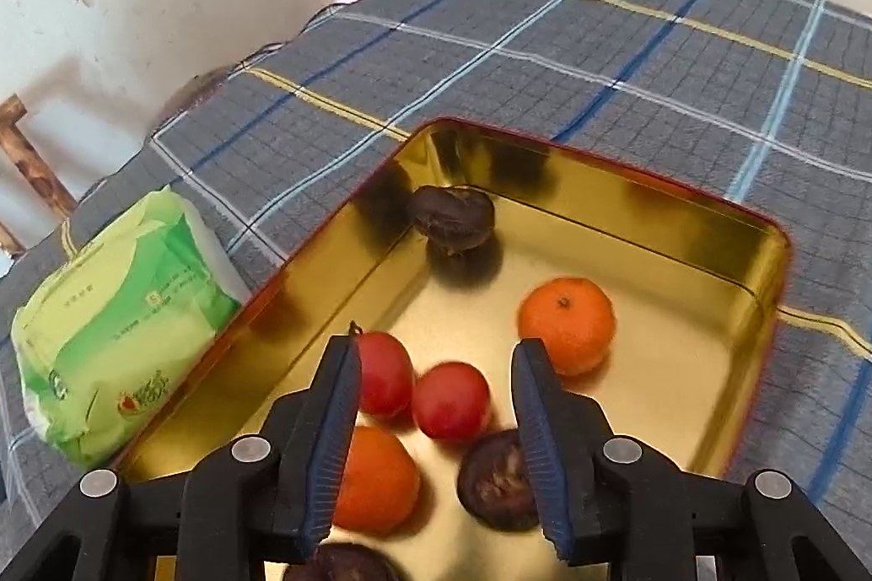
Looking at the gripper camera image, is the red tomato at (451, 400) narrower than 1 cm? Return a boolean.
false
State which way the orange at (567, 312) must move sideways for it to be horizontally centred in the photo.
left
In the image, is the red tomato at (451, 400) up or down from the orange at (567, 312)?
down
